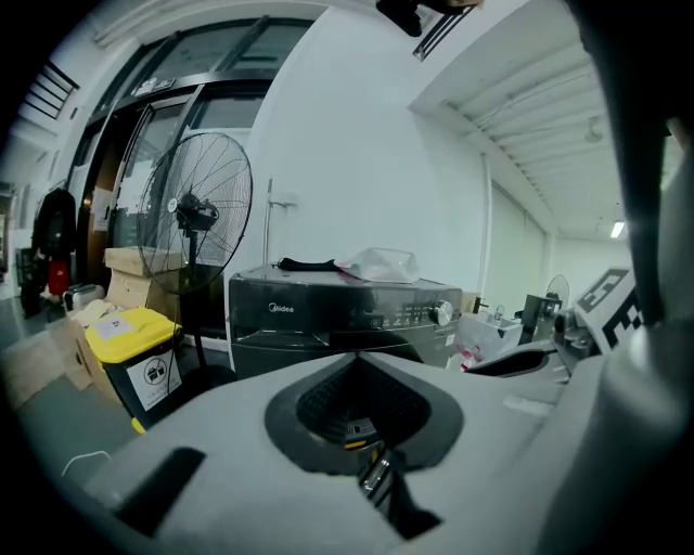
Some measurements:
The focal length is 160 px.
Between the spot at pixel x=284, y=271 and the spot at pixel x=307, y=291, the greater distance from the camera belongs to the spot at pixel x=284, y=271.
The 3D distance between the washer at pixel x=337, y=314 and the spot at pixel x=425, y=300 comes to 21.7 cm.
Looking at the washer at pixel x=337, y=314 and the spot at pixel x=293, y=139, the camera sits closer to the washer at pixel x=337, y=314.
The spot at pixel x=425, y=300 is at a depth of 37.4 cm.
Depth comparison of the spot at pixel x=228, y=217 and the spot at pixel x=495, y=241: the farther is the spot at pixel x=495, y=241.
